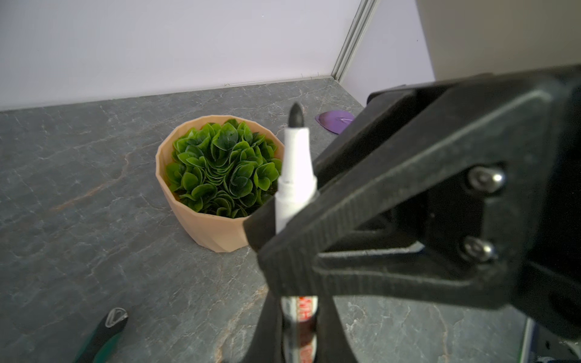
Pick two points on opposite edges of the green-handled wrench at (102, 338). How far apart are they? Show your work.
True size ≈ 2.3 cm
Edge pixels: (93, 332), (114, 346)
Size in the image = √((114 - 93)² + (346 - 332)²) = 25 px
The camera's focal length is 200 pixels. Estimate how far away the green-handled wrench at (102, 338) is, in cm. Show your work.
Distance from the camera = focal length × true size / size in the image = 200 × 2.3 / 25 = 18.4 cm
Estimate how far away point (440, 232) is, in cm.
6.9
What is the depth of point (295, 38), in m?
0.558
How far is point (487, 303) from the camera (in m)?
0.064
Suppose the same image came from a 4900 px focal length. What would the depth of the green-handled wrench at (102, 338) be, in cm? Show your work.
Distance from the camera = focal length × true size / size in the image = 4900 × 2.3 / 25 = 450.8 cm
